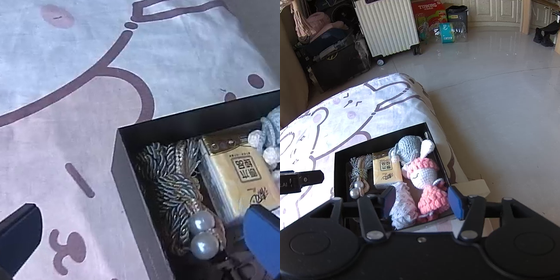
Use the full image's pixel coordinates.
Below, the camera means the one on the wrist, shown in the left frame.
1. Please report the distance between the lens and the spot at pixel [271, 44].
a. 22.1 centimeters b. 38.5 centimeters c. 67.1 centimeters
c
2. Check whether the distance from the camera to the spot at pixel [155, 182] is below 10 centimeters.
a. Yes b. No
b
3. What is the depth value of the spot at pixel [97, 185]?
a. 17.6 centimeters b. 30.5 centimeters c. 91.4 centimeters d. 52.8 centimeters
b
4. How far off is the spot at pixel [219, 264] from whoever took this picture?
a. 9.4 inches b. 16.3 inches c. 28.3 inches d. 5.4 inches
a
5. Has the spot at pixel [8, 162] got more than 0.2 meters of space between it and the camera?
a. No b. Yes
b
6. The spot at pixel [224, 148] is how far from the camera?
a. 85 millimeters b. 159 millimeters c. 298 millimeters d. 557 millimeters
c
